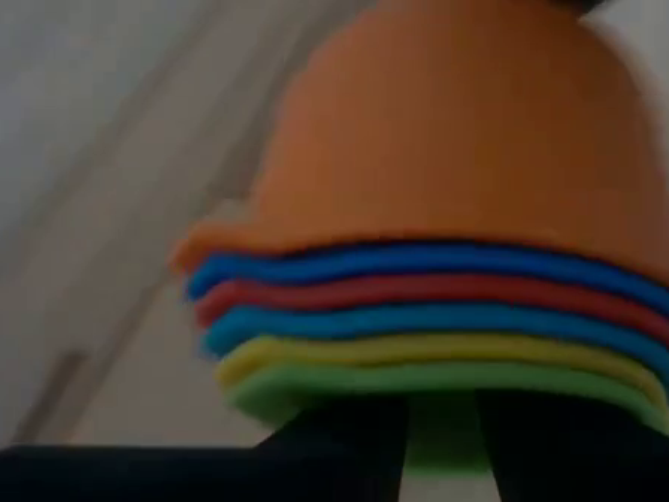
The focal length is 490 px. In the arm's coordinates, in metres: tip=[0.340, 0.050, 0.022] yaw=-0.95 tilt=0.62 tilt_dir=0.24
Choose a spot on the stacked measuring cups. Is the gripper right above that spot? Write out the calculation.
Stacked measuring cups: at (447, 299)
Where the gripper would land: (450, 358)
Offset right in the picture ≈ -0.015 m
Offset up in the picture ≈ 0.005 m
Picture right, in the arm's axes = (cos(yaw), sin(yaw)) = (cos(-0.95), sin(-0.95)) = (0.582, -0.813)
Picture up, in the arm's axes = (-sin(yaw), cos(yaw)) = (0.813, 0.582)
Move = offset right * picture right + offset up * picture up = -0.015 * (0.582, -0.813) + 0.005 * (0.813, 0.582) = (-0.005, 0.015) m
New position = tip + move = (0.340, 0.050) + (-0.005, 0.015) = (0.335, 0.065) m
Distance to move = sqrt((-0.005)^2 + 0.015^2) = 0.016 m
Lined up (within 0.02 m)? 0.016 < 0.02, so yes
